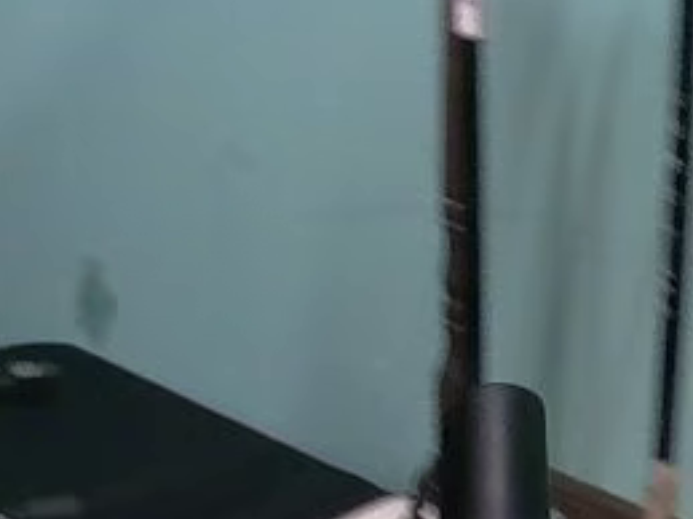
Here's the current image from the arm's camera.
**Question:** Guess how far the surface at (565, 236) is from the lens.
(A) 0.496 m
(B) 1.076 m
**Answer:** (A)

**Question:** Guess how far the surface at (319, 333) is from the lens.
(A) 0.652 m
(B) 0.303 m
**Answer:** (A)

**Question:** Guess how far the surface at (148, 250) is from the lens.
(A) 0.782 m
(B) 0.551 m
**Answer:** (A)

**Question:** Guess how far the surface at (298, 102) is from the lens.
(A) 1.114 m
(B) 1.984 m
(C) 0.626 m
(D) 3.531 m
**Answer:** (C)

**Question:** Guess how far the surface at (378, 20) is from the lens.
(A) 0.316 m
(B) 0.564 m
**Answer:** (B)

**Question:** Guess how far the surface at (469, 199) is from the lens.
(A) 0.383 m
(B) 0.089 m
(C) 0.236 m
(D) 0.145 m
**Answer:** (A)

